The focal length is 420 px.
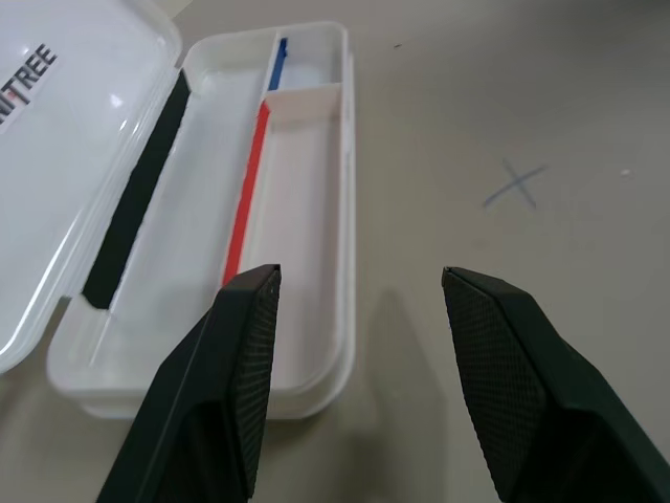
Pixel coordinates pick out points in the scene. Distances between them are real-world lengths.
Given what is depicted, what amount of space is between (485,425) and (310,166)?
0.133 m

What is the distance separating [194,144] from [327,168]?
72 millimetres

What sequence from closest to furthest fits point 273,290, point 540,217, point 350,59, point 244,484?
point 244,484
point 273,290
point 540,217
point 350,59

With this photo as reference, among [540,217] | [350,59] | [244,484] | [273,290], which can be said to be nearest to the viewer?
[244,484]

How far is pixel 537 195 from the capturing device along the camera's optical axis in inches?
6.02

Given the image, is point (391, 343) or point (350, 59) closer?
point (391, 343)

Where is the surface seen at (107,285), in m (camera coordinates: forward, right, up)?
(0.153, -0.084, -0.012)

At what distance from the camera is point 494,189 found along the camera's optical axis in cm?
15.7

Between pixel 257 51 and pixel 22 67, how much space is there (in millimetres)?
121

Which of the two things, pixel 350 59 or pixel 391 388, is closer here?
pixel 391 388

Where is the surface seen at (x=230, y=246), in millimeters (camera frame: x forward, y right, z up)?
(154, -38, 2)

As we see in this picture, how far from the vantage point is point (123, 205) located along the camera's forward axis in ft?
0.543

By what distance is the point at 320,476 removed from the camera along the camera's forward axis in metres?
0.106

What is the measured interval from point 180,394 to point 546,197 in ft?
0.466

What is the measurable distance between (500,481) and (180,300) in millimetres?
115

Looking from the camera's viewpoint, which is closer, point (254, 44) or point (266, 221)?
point (266, 221)

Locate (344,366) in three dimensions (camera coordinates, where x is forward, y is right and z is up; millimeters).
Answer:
(121, 3, -33)

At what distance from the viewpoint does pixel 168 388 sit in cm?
6.3

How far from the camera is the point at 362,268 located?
0.142 metres

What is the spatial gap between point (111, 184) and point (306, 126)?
89 mm

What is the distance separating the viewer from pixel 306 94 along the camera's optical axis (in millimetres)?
193

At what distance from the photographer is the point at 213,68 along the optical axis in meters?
0.238

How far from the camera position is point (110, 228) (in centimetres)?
15.8
